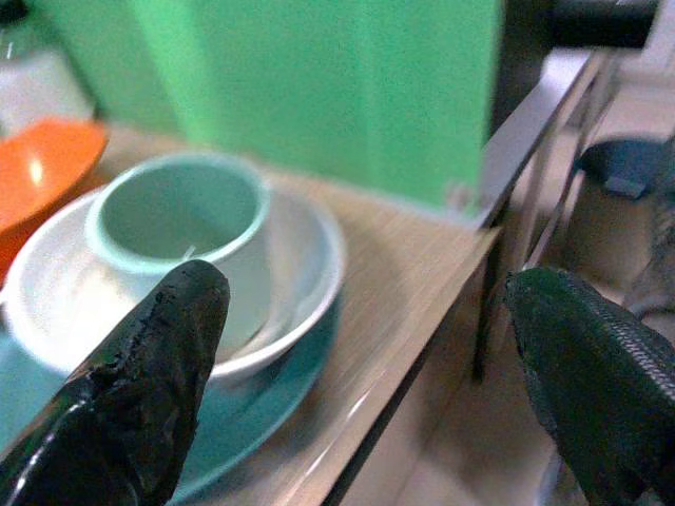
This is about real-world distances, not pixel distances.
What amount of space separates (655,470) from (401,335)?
18.9 cm

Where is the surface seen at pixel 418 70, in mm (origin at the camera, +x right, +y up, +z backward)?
(48, 109, -255)

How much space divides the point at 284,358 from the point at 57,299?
11.9cm

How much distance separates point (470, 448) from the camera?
0.796 meters

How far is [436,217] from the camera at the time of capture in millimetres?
319

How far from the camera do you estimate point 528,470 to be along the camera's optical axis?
2.506 feet

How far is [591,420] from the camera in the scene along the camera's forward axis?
0.070m

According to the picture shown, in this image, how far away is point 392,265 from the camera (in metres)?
0.291

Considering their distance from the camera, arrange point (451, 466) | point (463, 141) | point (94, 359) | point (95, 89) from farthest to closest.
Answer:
1. point (451, 466)
2. point (95, 89)
3. point (463, 141)
4. point (94, 359)

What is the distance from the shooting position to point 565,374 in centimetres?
7.6

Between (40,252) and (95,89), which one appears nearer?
(40,252)

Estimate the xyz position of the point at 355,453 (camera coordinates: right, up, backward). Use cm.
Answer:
(0.8, -9.7, -20.4)

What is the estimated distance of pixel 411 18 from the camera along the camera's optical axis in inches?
9.37

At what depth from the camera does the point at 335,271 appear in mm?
212

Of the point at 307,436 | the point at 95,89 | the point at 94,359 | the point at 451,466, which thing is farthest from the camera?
the point at 451,466

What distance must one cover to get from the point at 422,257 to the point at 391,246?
2.4cm

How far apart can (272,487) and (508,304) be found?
0.487 ft

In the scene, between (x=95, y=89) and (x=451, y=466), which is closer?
(x=95, y=89)

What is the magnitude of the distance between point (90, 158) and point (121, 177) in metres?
0.126

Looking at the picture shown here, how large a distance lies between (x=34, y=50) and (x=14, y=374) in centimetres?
39.3

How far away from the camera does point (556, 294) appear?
0.081 meters

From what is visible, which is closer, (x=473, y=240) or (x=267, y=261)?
(x=267, y=261)

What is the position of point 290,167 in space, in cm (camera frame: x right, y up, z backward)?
(-4.3, 7.5, -38.2)
